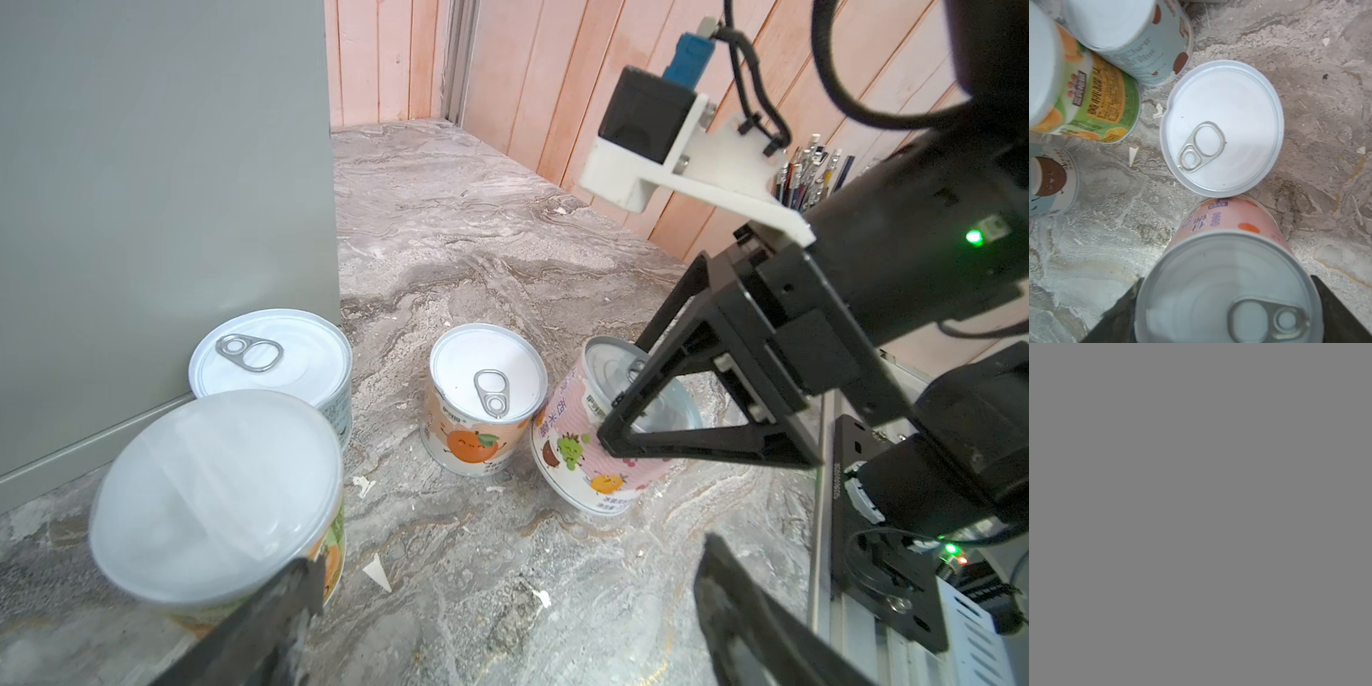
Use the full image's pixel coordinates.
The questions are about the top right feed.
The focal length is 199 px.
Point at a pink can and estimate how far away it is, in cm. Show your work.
Position in the image: (1231, 293)
Endpoints: (1147, 276), (1308, 276)
Apparent size = 1308 - 1147 = 161 px
True size: about 6.4 cm
Distance = focal length * true size / apparent size = 199 * 6.4 / 161 = 7.9 cm
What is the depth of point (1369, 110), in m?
0.153
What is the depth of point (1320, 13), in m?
0.160
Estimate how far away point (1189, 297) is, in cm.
8.3
